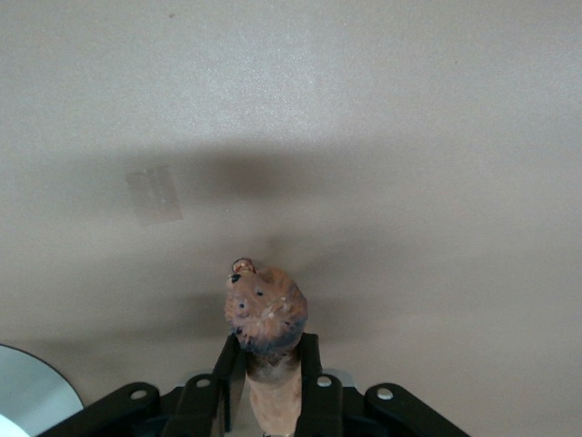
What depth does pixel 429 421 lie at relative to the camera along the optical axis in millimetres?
96

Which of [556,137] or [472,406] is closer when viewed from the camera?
[556,137]

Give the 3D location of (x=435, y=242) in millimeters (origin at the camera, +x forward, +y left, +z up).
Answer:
(206, -83, -12)

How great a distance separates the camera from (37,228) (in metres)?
0.178

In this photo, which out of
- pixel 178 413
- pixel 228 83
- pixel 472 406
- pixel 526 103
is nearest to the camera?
pixel 178 413

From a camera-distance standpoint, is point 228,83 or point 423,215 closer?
point 228,83

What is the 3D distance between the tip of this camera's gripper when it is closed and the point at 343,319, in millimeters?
61

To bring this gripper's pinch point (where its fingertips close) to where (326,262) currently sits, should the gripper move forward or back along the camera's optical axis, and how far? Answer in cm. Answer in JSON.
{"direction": "forward", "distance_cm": 3.6}

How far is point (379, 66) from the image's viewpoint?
0.586 ft

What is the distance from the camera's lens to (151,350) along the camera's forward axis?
0.201m

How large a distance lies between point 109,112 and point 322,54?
10.8cm

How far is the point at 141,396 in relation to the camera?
107 mm

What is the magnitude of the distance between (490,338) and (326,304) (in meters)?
0.114

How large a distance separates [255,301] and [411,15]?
6.21 inches

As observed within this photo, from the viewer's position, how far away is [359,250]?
0.661 ft

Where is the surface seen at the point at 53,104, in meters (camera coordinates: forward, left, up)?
(0.165, 0.114, 0.056)

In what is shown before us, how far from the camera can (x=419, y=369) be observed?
0.226 meters

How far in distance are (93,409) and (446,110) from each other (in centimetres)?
20.0

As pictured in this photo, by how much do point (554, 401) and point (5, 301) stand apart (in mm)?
351

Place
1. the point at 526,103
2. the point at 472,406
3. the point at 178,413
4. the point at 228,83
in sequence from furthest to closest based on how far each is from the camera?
1. the point at 472,406
2. the point at 526,103
3. the point at 228,83
4. the point at 178,413

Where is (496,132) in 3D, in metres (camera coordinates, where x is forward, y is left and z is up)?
(0.194, -0.113, 0.050)

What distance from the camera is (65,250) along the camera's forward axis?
18.2cm

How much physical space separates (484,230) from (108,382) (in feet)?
0.780

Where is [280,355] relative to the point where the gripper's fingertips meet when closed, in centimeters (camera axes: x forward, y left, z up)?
(-2.2, -0.5, 0.9)

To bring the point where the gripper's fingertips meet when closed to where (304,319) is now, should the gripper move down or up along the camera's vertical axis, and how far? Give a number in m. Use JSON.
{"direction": "up", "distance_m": 0.023}

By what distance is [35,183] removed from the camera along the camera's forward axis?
0.173m
